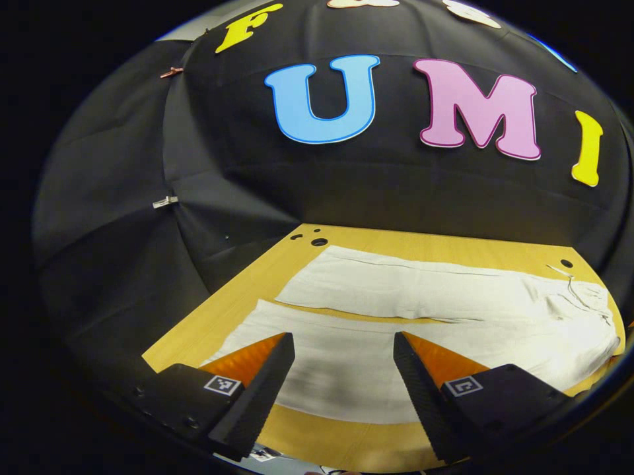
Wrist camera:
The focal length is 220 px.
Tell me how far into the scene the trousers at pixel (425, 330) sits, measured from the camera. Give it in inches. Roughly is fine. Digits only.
12

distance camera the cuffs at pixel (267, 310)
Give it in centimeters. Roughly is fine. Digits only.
41

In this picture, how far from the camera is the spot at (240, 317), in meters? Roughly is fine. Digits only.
0.39

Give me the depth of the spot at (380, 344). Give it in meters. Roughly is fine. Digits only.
0.29

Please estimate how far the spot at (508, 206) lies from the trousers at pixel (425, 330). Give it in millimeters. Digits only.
493

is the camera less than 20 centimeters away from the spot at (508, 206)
No

